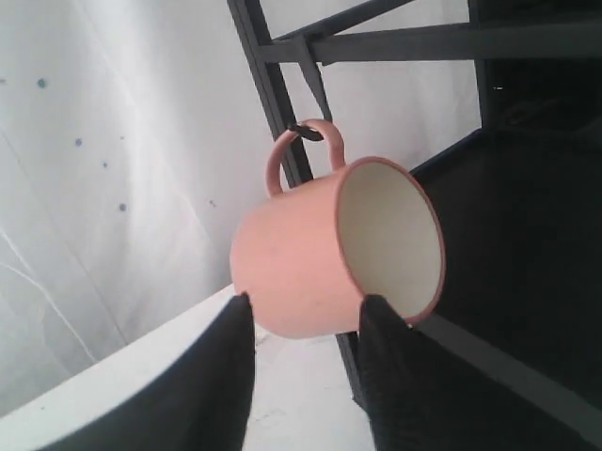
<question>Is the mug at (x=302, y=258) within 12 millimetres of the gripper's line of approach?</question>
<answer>nope</answer>
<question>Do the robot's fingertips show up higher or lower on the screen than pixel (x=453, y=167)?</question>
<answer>lower</answer>
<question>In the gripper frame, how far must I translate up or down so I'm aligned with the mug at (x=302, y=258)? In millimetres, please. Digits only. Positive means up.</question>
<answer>-30</answer>
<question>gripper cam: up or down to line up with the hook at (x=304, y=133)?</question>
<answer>up</answer>
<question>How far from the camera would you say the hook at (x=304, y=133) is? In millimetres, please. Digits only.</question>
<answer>250</answer>
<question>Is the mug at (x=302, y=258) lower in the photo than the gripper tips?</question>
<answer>nope</answer>
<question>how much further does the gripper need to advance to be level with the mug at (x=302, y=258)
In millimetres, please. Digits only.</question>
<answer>97</answer>
